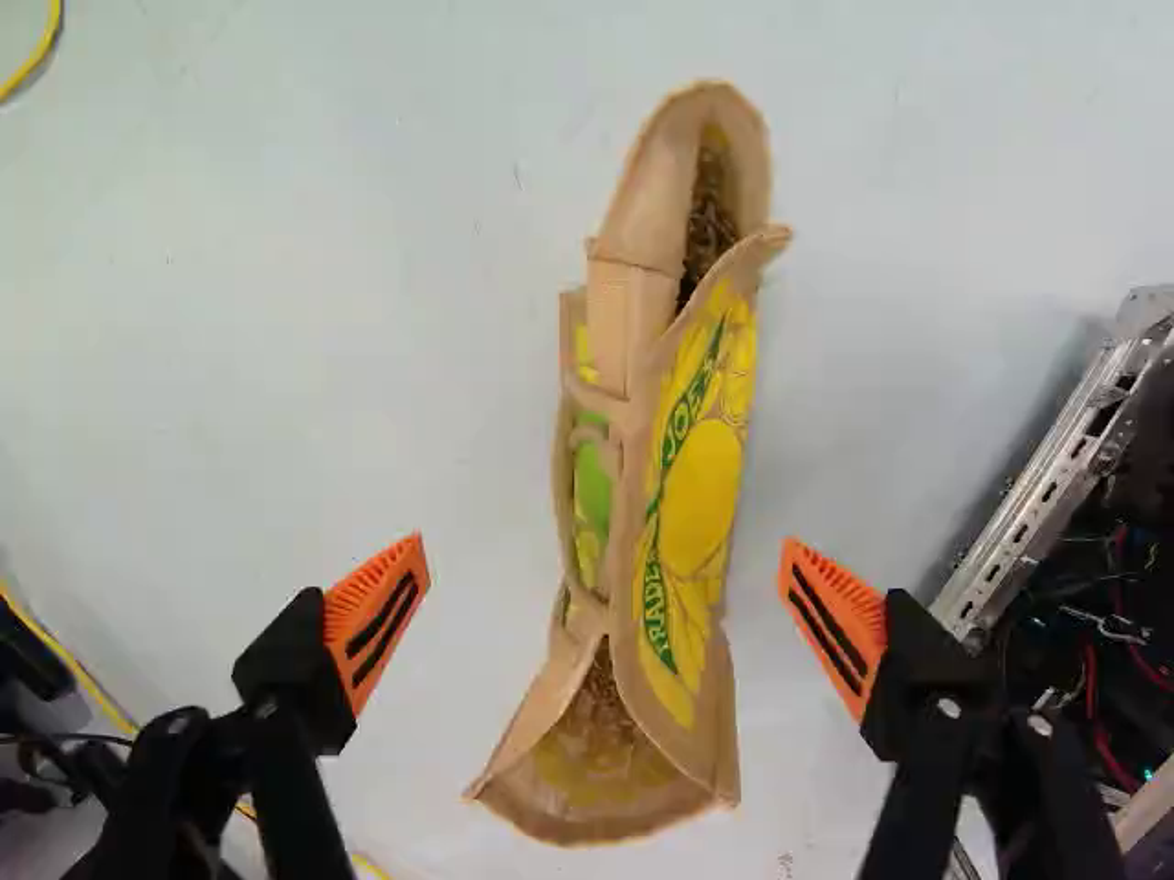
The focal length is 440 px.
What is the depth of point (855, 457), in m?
0.528
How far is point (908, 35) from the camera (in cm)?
41.2
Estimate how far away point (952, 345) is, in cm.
48.0
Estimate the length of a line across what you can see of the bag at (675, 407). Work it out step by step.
Real size ≈ 45.1 cm
Opposite edges: (593, 844), (736, 90)
Apparent size = √((736 − 593)² + (844 − 90)²) = 767 px
